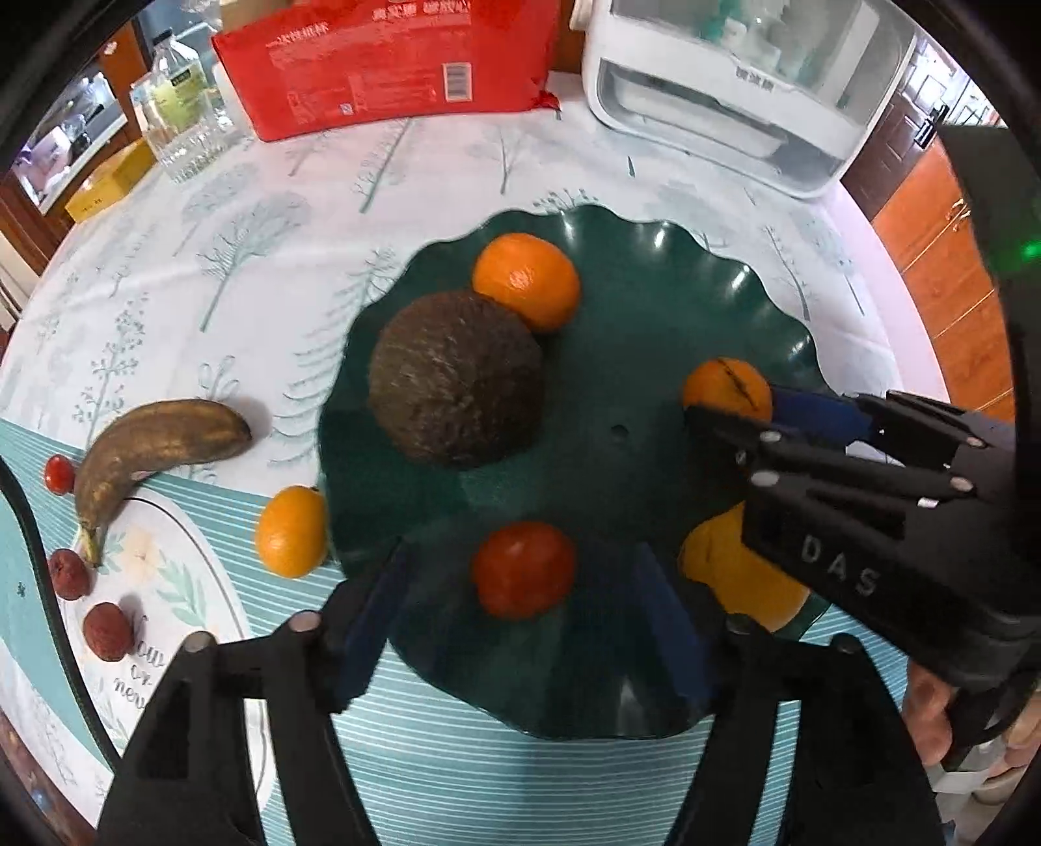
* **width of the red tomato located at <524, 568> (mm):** 34
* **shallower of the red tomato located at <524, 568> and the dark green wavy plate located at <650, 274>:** red tomato
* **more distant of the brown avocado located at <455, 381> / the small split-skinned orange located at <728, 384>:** small split-skinned orange
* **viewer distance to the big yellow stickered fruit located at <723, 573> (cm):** 11
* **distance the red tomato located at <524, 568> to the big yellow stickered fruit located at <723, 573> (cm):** 6
